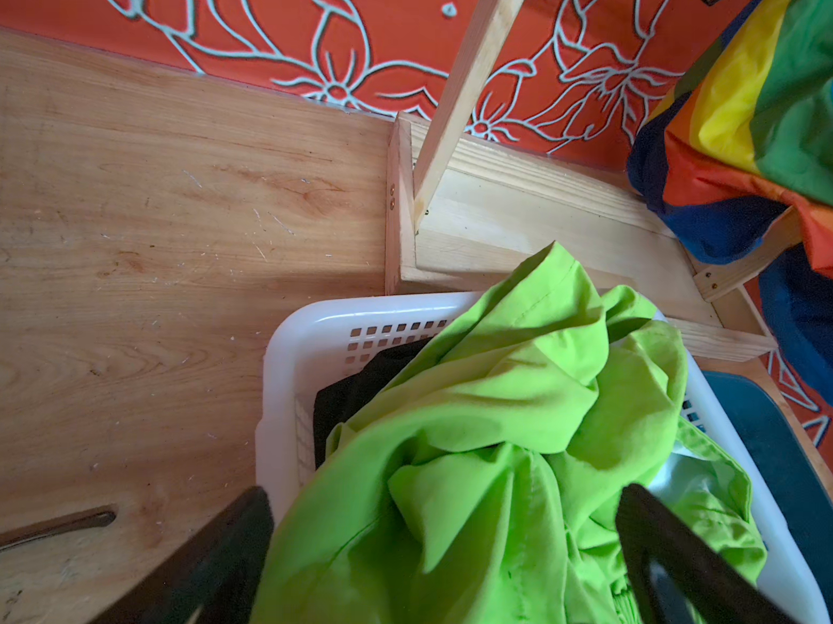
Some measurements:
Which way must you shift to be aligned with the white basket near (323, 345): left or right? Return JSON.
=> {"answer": "left"}
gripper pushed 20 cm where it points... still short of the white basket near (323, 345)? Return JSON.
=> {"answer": false}
